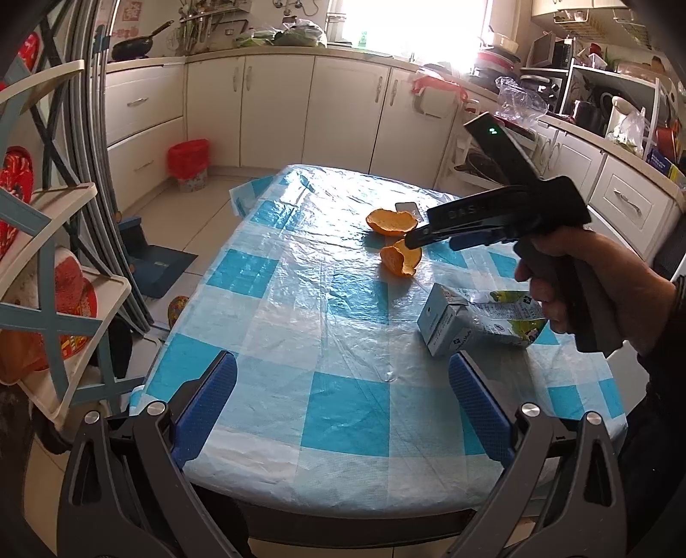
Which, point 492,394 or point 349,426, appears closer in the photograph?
point 492,394

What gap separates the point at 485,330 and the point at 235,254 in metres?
0.240

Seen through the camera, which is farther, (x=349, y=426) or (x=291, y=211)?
(x=291, y=211)

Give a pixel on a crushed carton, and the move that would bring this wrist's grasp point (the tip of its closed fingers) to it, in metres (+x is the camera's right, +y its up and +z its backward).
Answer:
[476, 320], offset (0.099, 0.005, -0.044)

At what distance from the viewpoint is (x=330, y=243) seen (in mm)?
299

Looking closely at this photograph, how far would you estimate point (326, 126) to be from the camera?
117.7 cm

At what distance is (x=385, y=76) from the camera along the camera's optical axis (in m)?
0.973

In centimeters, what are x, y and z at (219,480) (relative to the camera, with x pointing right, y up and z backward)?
(-7.0, -11.6, -10.7)

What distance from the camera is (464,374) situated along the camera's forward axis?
0.308 feet

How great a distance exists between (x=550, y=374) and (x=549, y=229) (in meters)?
0.160

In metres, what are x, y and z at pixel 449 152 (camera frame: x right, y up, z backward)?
(0.560, 0.655, -1.167)

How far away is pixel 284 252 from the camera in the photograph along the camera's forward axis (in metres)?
0.273

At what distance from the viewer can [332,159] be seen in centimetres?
130.0

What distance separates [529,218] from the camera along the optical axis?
14.6 cm

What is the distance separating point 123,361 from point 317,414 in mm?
420

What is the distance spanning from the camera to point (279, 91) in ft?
3.465

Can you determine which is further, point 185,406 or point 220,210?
point 220,210

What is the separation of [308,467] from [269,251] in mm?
208
